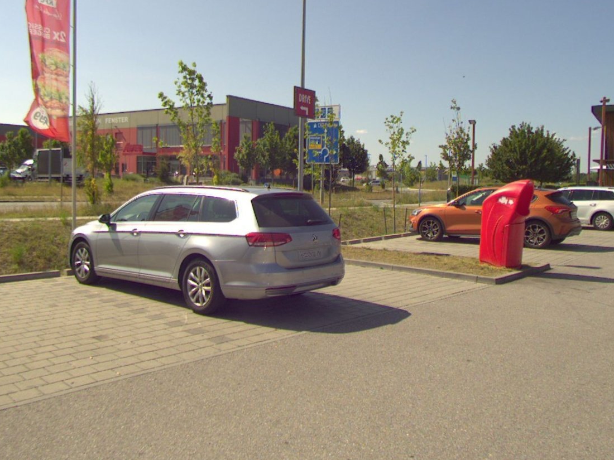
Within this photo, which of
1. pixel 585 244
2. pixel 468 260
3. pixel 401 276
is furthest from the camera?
pixel 585 244

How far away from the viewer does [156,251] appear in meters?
6.91

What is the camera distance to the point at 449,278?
9136 mm

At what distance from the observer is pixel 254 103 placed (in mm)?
75265

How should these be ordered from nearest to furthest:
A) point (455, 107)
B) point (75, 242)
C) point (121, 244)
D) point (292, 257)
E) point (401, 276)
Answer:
point (292, 257) → point (121, 244) → point (75, 242) → point (401, 276) → point (455, 107)

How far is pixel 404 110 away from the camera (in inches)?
976

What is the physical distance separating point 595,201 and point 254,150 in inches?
1830

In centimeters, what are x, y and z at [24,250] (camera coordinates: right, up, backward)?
(-750, -54, -1433)

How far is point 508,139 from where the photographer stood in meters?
47.8

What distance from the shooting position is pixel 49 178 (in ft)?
157

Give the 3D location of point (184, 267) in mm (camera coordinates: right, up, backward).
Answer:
(-1493, -443, -6691)

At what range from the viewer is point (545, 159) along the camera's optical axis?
4616cm

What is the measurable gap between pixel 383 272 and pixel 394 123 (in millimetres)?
16283

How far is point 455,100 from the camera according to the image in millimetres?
31369

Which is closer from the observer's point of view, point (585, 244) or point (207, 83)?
point (585, 244)

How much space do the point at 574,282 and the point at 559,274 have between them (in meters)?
0.83

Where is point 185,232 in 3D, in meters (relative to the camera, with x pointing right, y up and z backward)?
(-1.47, -0.03, -6.60)

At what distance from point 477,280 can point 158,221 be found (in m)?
5.06

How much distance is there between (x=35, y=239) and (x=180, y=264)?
34.2 ft

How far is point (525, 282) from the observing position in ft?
28.8

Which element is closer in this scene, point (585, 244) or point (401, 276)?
point (401, 276)

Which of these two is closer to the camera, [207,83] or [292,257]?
[292,257]

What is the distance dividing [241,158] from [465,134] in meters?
34.4
